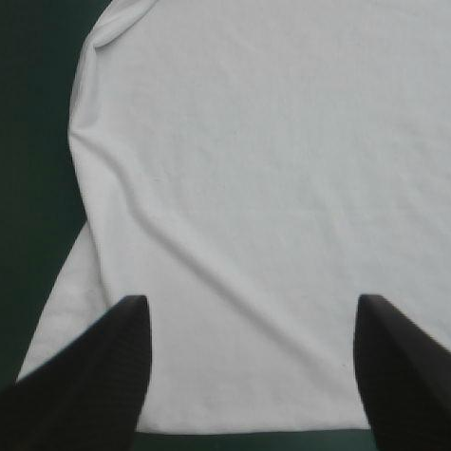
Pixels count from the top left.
Gripper pointing at the T-shirt at x=312, y=171 with under 4 cm of offset from its axis?
no
How deep is the T-shirt at x=312, y=171 relative to the fingertips, in the gripper's pointing direction in cm?
26.3 cm
